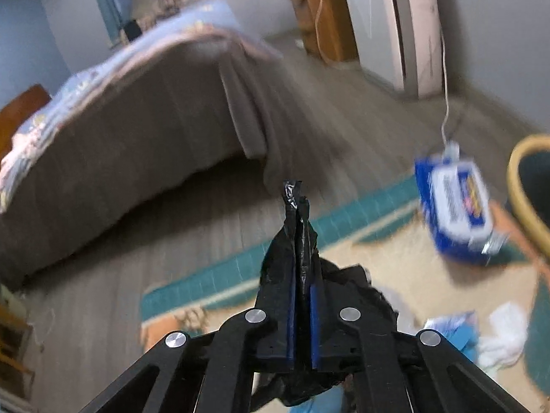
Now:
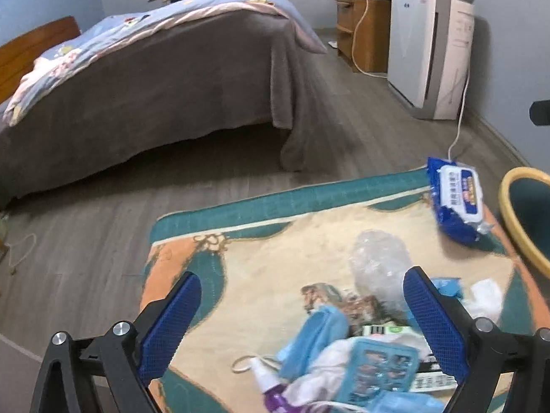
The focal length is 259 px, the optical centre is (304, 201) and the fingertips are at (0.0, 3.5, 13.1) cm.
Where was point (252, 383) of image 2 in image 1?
out of view
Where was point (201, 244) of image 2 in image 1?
[183, 322]
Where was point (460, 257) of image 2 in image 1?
[471, 283]
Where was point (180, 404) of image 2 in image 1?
out of view
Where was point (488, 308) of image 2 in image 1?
[510, 341]
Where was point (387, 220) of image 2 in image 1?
[378, 256]
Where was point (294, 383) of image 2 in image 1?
out of view
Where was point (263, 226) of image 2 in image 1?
[239, 292]
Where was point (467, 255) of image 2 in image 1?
[479, 277]
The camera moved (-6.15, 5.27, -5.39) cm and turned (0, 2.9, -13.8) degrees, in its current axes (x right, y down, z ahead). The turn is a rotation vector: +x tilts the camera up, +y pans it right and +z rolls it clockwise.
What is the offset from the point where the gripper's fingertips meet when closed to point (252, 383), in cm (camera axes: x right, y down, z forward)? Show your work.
In image 1: out of view, so can't triangulate
Estimated depth ≈ 20.7 cm
Right of the camera ≈ -5.2 cm
Down from the camera ≈ 18.2 cm
Offset = (right, down, depth) - fingertips = (-5.2, 18.2, 20.7) - (0.0, 3.5, 13.1) = (-5.2, 14.7, 7.6) cm
Would closing now pinch that exact spot? no
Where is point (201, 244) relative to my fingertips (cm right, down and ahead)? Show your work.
In image 1: (183, 322)
Lens distortion: too large to triangulate
Estimated depth ≈ 32.1 cm
Right of the camera ≈ -13.7 cm
Down from the camera ≈ 5.7 cm
Offset = (right, down, depth) - fingertips = (-13.7, 5.7, 32.1) - (0.0, 3.5, 13.1) = (-13.7, 2.2, 19.0) cm
Would closing now pinch that exact spot? no
